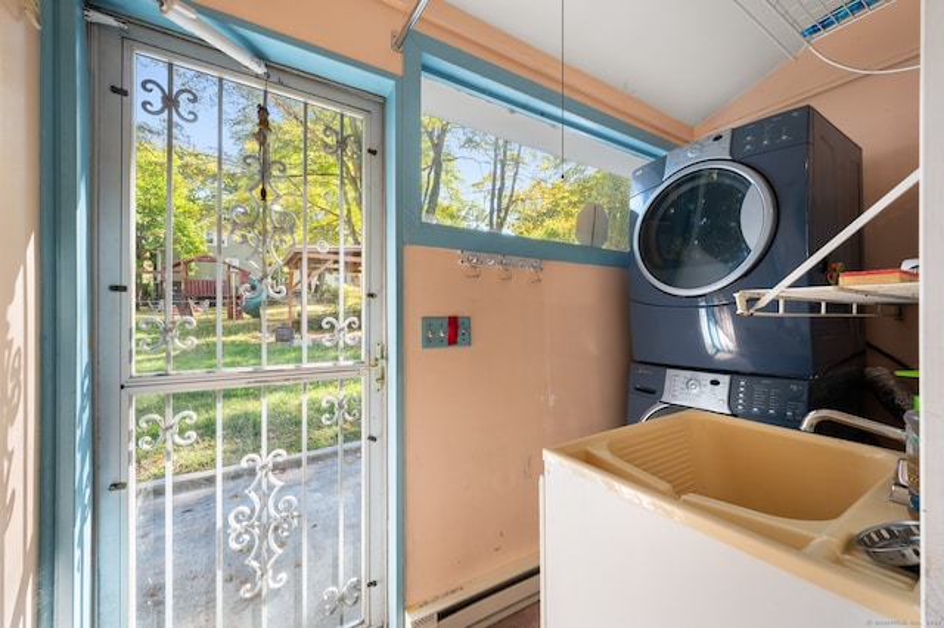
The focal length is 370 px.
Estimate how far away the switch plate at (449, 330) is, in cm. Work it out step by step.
Endpoints: (421, 332), (471, 331)
Physical size ≈ 18.5 cm
Apparent size = √((471 − 421)² + (332 − 331)²) = 50 px
Depth = focal length × physical size ÷ apparent size = 370 × 18.5 ÷ 50 = 136.9 cm
